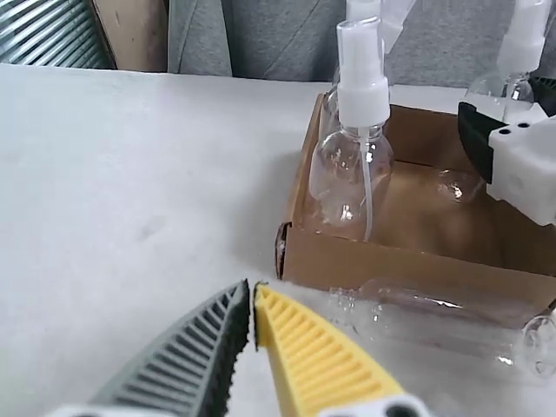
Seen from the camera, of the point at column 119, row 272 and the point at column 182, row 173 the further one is the point at column 182, row 173.
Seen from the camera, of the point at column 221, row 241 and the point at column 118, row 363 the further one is the point at column 221, row 241.
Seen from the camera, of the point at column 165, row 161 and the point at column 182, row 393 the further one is the point at column 165, row 161.
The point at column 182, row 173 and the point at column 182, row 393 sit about 319 millimeters from each other.
